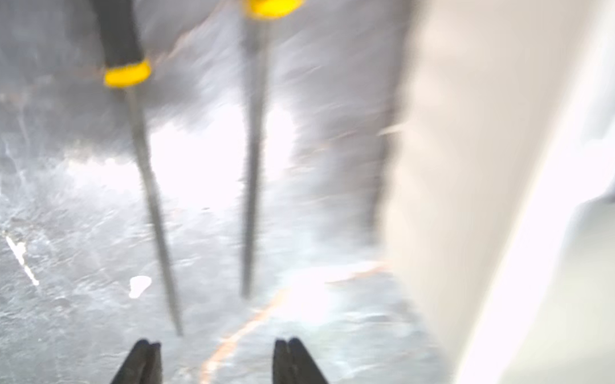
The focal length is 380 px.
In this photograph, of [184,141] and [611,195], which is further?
[611,195]

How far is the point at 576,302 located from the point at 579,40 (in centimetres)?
16.0

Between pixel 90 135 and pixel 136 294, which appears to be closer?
pixel 90 135

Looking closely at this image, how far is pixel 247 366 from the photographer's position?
198 mm

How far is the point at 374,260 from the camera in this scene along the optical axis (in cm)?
18.9

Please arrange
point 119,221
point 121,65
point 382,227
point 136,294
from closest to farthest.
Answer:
point 121,65 < point 119,221 < point 136,294 < point 382,227

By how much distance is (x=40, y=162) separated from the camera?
105 millimetres

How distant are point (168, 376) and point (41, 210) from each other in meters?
0.10

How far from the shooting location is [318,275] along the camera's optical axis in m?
0.18

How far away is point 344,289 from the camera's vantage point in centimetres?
19.3

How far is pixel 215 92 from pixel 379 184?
0.260ft

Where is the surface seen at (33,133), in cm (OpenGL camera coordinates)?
(-8.3, 1.6, -10.0)

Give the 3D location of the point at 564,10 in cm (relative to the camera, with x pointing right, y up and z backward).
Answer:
(4.4, 3.1, -7.8)

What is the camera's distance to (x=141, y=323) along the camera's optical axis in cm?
15.7

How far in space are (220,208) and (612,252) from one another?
18.7 cm

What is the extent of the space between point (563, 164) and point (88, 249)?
135mm

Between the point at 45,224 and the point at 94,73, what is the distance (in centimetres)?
5.5

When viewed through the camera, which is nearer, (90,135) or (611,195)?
(90,135)

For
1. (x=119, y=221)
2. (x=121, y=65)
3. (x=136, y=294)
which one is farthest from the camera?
(x=136, y=294)

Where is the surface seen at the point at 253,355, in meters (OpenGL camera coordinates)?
(-0.028, -0.073, -0.195)

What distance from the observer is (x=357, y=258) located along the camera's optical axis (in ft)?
0.60

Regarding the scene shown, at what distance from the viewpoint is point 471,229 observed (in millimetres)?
111

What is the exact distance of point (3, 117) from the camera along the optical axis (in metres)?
0.09
